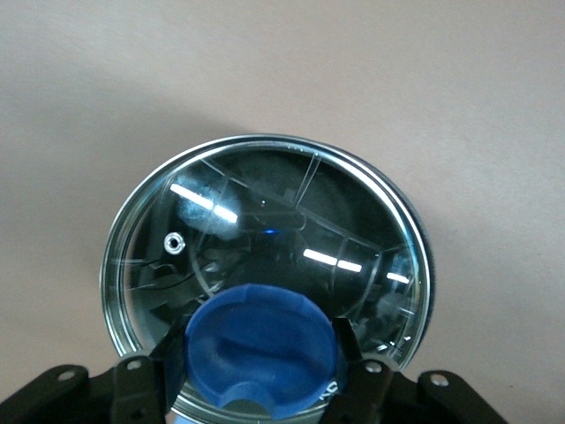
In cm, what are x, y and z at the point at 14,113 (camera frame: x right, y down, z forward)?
(-19.6, -7.4, 24.6)

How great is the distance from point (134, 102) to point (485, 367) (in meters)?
0.339

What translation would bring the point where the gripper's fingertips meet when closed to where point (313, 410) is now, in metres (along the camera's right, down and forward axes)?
(0.026, 0.043, 0.020)

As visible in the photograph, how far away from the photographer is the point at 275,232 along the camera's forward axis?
175 mm

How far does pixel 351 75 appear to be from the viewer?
0.234m

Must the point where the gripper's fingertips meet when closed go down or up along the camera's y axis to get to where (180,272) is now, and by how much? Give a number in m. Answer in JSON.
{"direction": "up", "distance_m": 0.033}

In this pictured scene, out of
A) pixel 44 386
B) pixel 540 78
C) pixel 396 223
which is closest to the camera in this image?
pixel 44 386

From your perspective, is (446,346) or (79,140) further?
(446,346)

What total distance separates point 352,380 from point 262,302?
0.041m

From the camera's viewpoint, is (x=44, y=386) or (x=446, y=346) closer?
(x=44, y=386)

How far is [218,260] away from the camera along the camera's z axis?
176 mm

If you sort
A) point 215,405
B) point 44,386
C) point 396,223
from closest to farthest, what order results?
point 44,386
point 215,405
point 396,223

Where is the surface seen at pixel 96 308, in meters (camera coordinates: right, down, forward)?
(-0.153, 0.075, 0.275)

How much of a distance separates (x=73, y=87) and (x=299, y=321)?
0.232 meters

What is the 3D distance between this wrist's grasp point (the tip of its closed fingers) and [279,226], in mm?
58

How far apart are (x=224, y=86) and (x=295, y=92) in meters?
0.049

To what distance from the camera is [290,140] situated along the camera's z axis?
15.8 centimetres

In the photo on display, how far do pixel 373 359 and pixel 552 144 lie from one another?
0.727 ft

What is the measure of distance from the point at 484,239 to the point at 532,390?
0.138 metres

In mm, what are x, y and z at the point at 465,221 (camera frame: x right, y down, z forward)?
(133, 4, 251)

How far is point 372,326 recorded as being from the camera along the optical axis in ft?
0.563

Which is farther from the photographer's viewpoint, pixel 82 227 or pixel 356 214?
pixel 82 227

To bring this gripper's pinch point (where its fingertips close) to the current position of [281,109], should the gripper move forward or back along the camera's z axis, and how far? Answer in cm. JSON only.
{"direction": "forward", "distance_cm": 7.6}

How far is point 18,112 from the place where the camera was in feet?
0.806

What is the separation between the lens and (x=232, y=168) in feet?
0.556

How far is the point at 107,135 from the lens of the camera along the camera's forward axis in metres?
0.247

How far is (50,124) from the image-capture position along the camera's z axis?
0.809 feet
